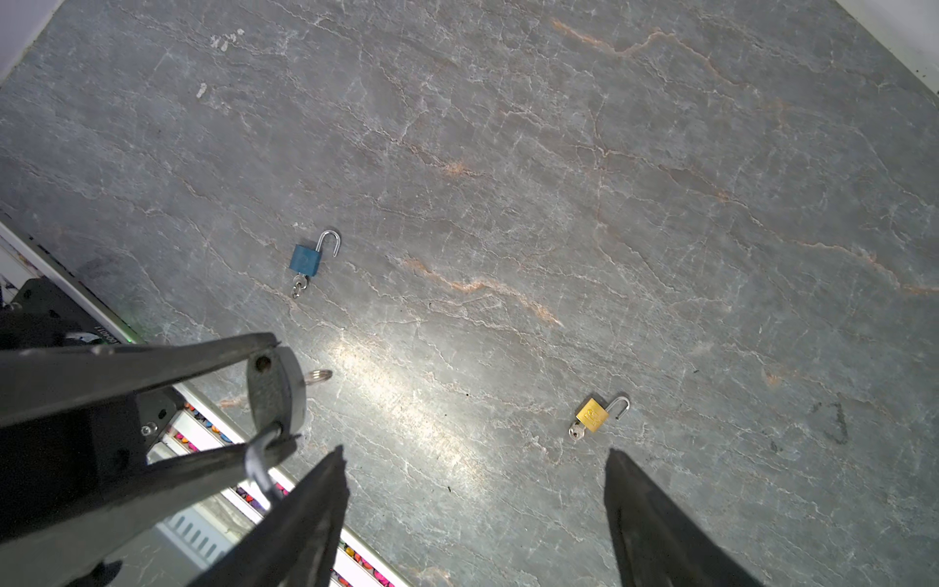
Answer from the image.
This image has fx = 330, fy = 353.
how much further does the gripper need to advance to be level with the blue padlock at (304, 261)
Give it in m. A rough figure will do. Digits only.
0.25
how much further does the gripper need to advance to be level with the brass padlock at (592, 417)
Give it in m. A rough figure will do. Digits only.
0.18
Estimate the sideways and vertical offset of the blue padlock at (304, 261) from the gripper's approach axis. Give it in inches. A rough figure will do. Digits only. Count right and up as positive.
[-7, -2]
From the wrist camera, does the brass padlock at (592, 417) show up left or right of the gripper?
right
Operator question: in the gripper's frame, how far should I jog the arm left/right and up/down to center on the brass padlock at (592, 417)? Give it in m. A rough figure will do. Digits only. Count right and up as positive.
[0.12, -0.17]
